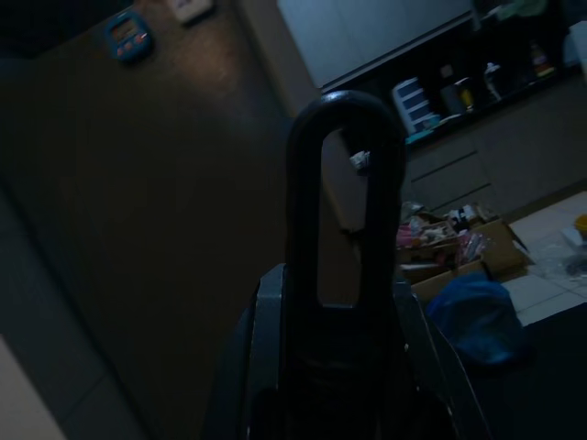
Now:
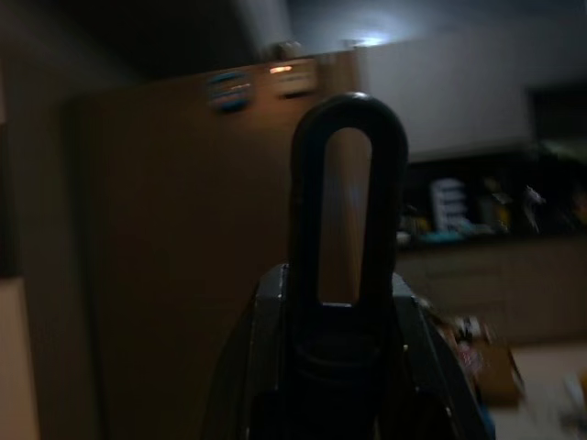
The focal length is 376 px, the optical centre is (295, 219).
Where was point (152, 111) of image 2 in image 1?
[59, 85]
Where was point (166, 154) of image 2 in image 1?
[93, 127]
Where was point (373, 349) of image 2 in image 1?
on the gripper
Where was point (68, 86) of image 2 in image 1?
out of view
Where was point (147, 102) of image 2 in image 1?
[49, 77]
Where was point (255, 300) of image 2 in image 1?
on the gripper
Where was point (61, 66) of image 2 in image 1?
out of view
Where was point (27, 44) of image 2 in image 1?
out of view
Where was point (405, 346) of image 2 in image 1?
on the gripper
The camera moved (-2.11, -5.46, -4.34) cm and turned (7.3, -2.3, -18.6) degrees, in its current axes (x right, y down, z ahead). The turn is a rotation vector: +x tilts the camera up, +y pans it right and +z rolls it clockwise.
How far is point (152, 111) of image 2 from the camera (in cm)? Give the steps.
Same point in image 1: (59, 85)
Lens distortion: small
Without the rotation = (59, 85) rotated by (-7.3, 2.3, 18.6) degrees = (133, 78)
Shift in y = 78 - 111 = -33 px
Pixels from centre = 78 - 219 = -141 px
Depth = (focal length × move down - pixels from centre × move ahead) / shift = (376 × (-5.46) - (-141) × (-4.34)) / (-33) = (-2052.96 - 611.94) / (-33) = -2664.9 / (-33) = 80.8 cm
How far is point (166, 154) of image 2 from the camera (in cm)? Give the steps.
Same point in image 1: (93, 127)
Lens distortion: small
Without the rotation = (93, 127) rotated by (-7.3, 2.3, 18.6) degrees = (148, 123)
Shift in y = 123 - 154 = -31 px
Pixels from centre = 123 - 219 = -96 px
Depth = (focal length × move down - pixels from centre × move ahead) / shift = (376 × (-5.46) - (-96) × (-4.34)) / (-31) = (-2052.96 - 416.64) / (-31) = -2469.6 / (-31) = 79.7 cm
